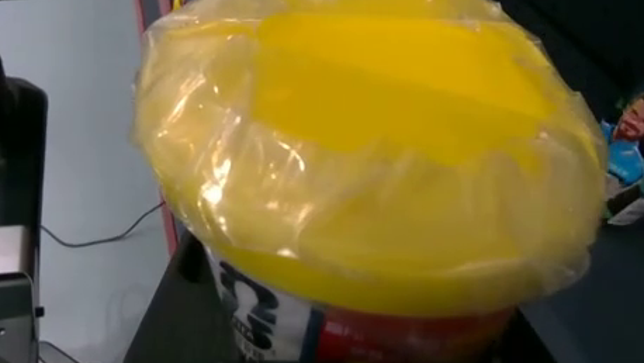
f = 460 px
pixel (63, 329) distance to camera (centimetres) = 99.6
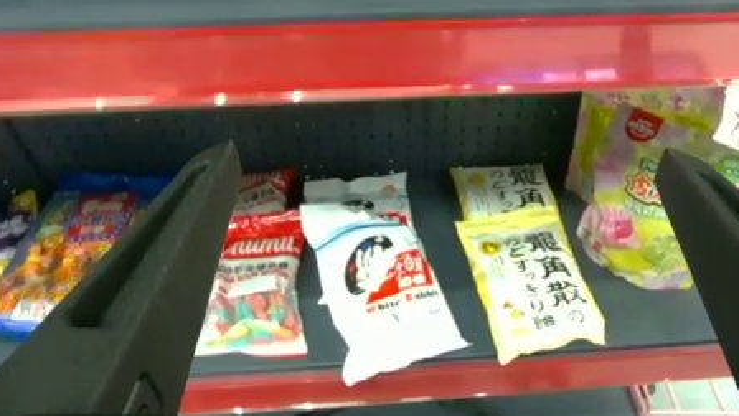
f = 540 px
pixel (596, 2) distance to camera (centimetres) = 26.6
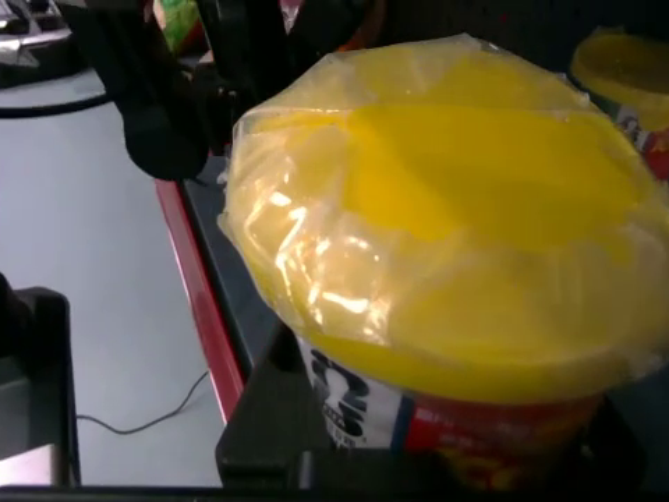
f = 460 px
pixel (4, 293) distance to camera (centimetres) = 74.0
